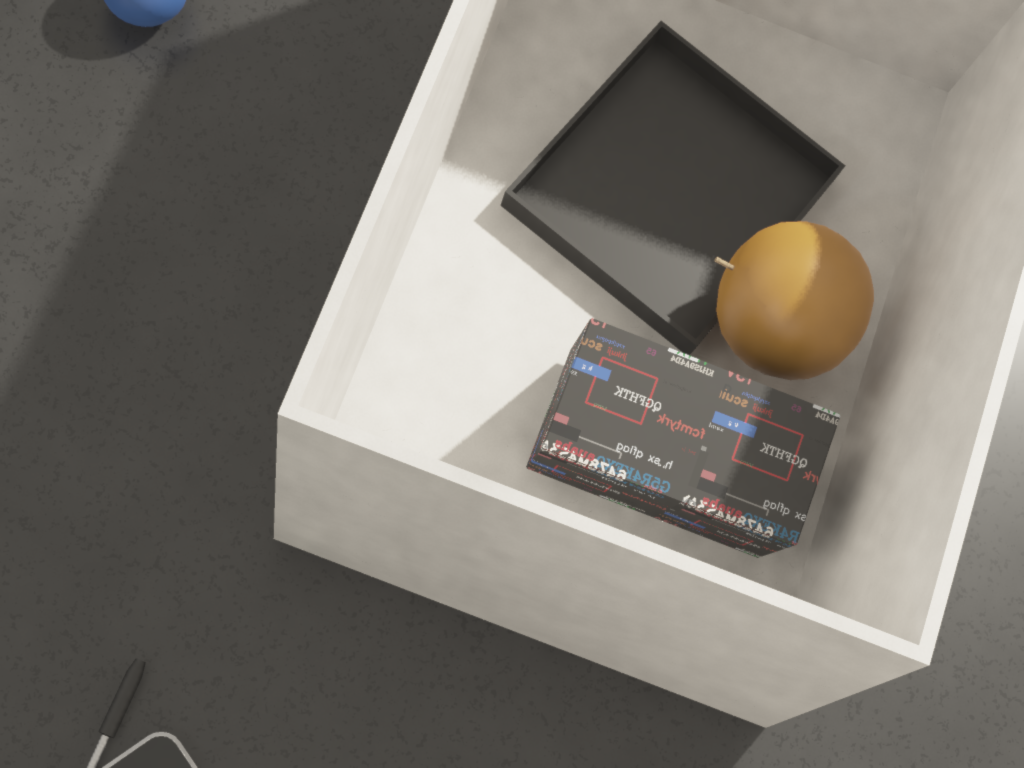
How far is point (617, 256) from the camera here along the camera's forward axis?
0.908 m

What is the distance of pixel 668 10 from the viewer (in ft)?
3.149

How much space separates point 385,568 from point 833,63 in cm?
38.8

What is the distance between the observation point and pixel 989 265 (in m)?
0.749

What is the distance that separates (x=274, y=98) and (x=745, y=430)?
1.022 ft

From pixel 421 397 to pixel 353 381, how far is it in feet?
0.116

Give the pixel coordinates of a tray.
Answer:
(668, 183)

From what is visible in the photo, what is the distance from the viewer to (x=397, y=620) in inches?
33.11

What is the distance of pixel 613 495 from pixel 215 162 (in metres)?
0.271

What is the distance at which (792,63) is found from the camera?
3.152ft

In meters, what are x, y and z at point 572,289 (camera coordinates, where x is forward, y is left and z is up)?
(0.902, -0.032, 0.050)

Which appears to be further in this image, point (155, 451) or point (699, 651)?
point (155, 451)

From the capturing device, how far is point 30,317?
860 millimetres

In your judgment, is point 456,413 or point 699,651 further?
point 456,413

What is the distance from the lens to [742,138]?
93.9 cm

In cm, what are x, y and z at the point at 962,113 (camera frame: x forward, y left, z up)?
(91.4, -23.9, 14.4)

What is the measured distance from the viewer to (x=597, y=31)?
0.950m

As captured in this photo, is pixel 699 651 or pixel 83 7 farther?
pixel 83 7
